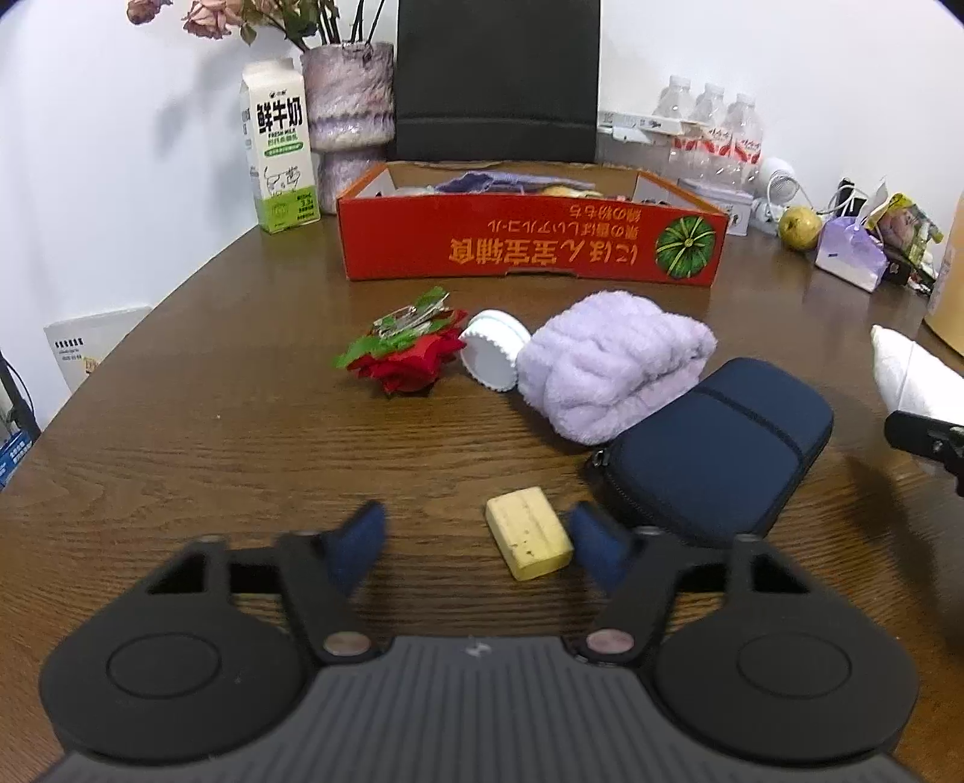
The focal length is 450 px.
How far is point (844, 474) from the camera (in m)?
0.177
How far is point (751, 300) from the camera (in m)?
0.346
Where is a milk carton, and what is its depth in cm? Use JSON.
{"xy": [272, 88], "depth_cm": 39.5}
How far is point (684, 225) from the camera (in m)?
0.321
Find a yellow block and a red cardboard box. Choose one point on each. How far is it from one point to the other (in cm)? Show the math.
Yellow block: pixel (534, 542), depth ~ 14.5 cm
Red cardboard box: pixel (654, 232), depth ~ 32.7 cm
Offset across the image ~ 22.2 cm
Depth offset = 32.7 - 14.5 = 18.2 cm
Distance = sqrt(offset across the image**2 + depth offset**2) = sqrt(22.2**2 + 18.2**2) = 28.7 cm
